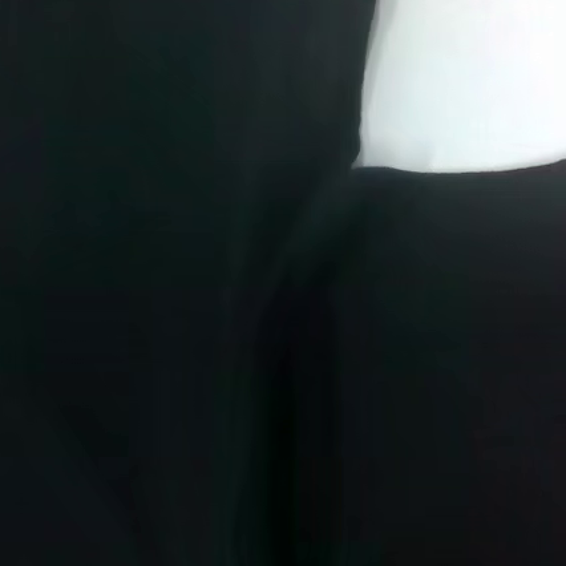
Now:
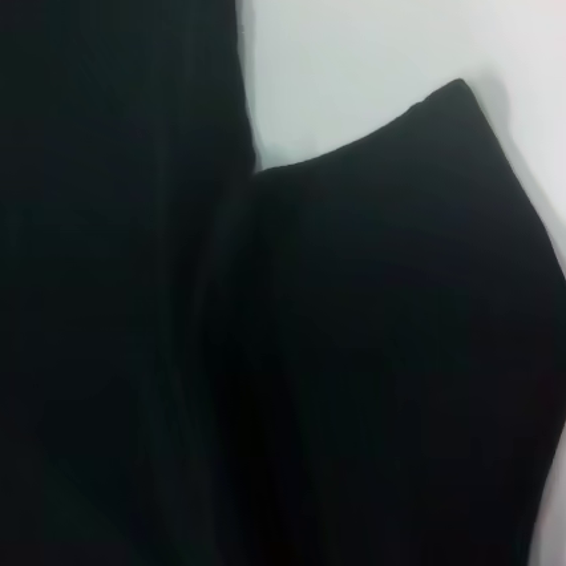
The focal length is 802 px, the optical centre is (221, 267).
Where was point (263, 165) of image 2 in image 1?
[366, 161]
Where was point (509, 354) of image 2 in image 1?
out of view
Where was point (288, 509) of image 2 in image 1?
[303, 526]
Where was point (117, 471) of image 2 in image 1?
[109, 426]
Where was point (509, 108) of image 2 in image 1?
out of view
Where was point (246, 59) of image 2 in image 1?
[380, 47]
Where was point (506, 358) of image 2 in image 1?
out of view
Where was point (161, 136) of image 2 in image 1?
[260, 94]
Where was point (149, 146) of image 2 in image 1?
[242, 100]
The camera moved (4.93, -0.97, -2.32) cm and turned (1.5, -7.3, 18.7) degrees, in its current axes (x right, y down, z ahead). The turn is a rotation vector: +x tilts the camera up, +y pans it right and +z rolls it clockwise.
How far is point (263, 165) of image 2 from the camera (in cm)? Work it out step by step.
Match in image 1: (366, 161)
Lens distortion: small
Without the rotation = (366, 161) rotated by (-1.5, 7.3, -18.7) degrees = (432, 121)
Parallax in x = 432 - 263 = 169 px
Pixels from centre = 432 - 221 = 211 px
Depth = (focal length × move right - pixels from centre × move ahead) / parallax = (802 × 4.93 - 211 × (-2.32)) / 169 = (3953.86 - (-489.52)) / 169 = 4443.38 / 169 = 26.3 cm
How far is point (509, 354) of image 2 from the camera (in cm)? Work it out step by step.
Match in image 1: out of view, so can't triangulate
Depth by eye ≈ 19.7 cm
